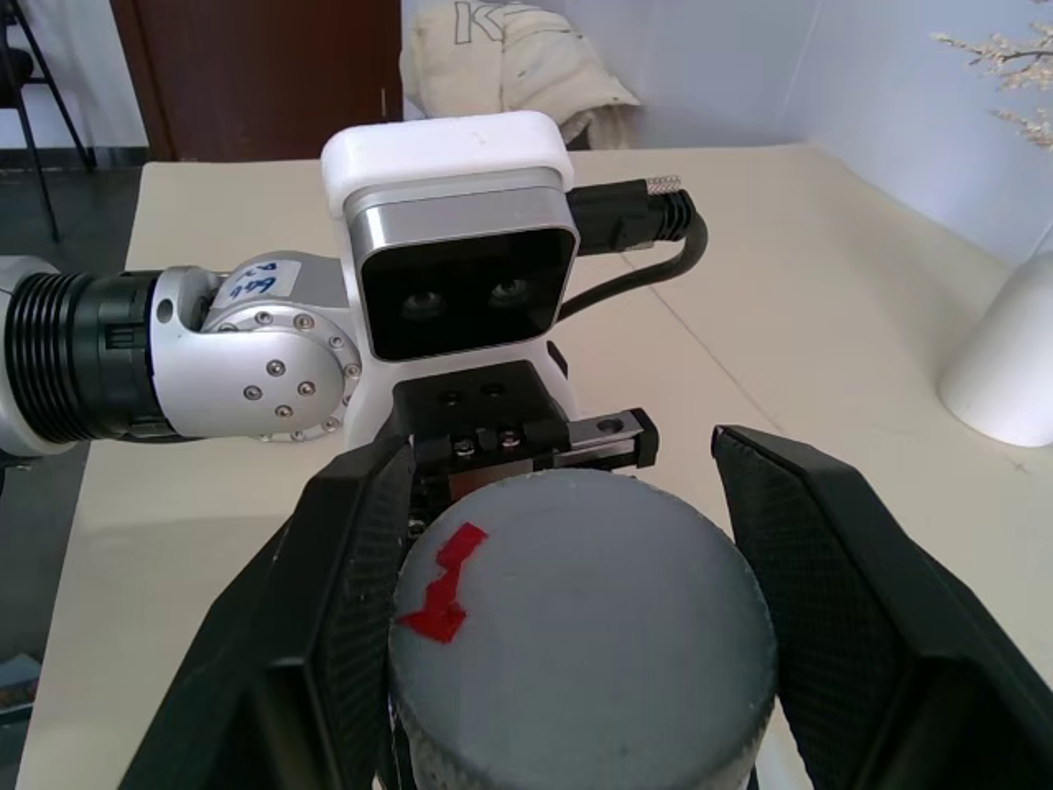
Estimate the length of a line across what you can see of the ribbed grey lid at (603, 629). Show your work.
True span ≈ 4.5 cm
Edge pixels: (392, 629), (772, 629)
Span in the image = 772 − 392 = 380 px
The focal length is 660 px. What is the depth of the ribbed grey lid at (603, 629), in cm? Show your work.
Depth = focal length × true span ÷ span in the image = 660 × 4.5 ÷ 380 = 7.8 cm
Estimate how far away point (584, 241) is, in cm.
14.8
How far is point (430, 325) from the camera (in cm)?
13.6
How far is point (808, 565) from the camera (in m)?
0.074
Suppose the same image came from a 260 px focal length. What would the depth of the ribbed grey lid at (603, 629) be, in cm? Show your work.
Depth = focal length × true span ÷ span in the image = 260 × 4.5 ÷ 380 = 3.1 cm
